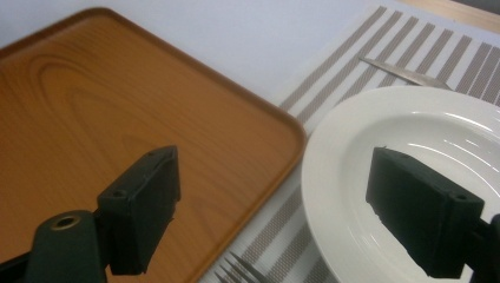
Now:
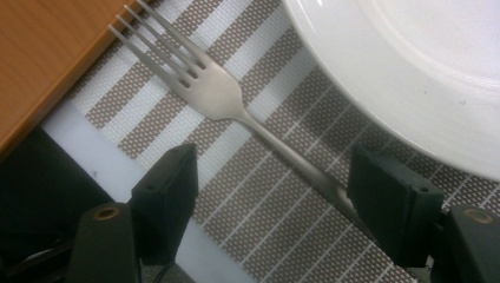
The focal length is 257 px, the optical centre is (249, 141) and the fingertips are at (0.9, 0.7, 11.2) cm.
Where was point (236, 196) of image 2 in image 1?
out of view
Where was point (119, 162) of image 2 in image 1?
out of view
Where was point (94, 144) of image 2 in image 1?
out of view
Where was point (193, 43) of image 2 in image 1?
[257, 270]
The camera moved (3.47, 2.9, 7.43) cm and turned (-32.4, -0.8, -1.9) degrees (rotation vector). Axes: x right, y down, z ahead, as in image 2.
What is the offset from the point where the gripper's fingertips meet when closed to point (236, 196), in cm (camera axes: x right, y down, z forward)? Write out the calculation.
In image 1: out of view, so can't triangulate
Estimated depth ≈ 12.4 cm
Right of the camera = (x − centre x) × depth / focal length = (236 − 249) × 12.4 / 257 = -0.6 cm
Down from the camera = (y − centre y) × depth / focal length = (196 − 141) × 12.4 / 257 = 2.7 cm
Offset = (right, down, depth) − fingertips = (-0.6, 2.7, 12.4) − (0.9, 0.7, 11.2) = (-1.5, 2.0, 1.2) cm
Between the fingers? no
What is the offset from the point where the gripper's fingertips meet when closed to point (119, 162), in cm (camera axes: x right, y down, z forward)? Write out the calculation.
In image 1: out of view, so can't triangulate
Estimated depth ≈ 12.9 cm
Right of the camera = (x − centre x) × depth / focal length = (119 − 249) × 12.9 / 257 = -6.5 cm
Down from the camera = (y − centre y) × depth / focal length = (162 − 141) × 12.9 / 257 = 1.1 cm
Offset = (right, down, depth) − fingertips = (-6.5, 1.1, 12.9) − (0.9, 0.7, 11.2) = (-7.4, 0.4, 1.7) cm
Between the fingers? no
